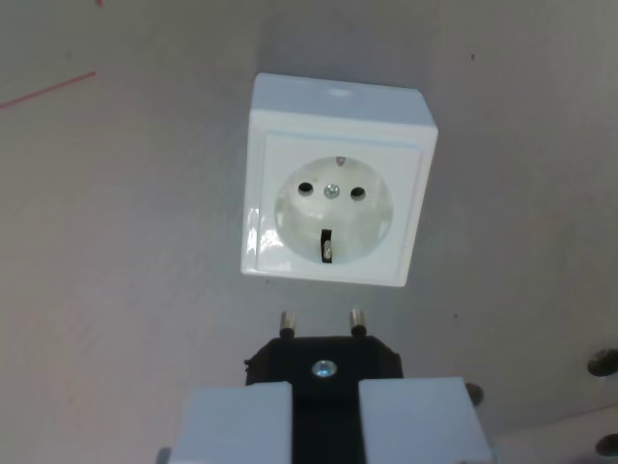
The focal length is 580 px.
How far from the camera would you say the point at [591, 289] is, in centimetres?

That's 27.1 centimetres.

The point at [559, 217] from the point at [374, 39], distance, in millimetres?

About 111 millimetres, straight-line.

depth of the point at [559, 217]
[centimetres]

The point at [559, 217] sits about 25.3 centimetres away.

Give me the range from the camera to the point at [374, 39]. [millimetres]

Looks like 218 millimetres.

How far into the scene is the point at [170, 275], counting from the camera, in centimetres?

Somewhere near 26.4 centimetres.

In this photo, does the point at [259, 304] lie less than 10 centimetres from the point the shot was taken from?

no

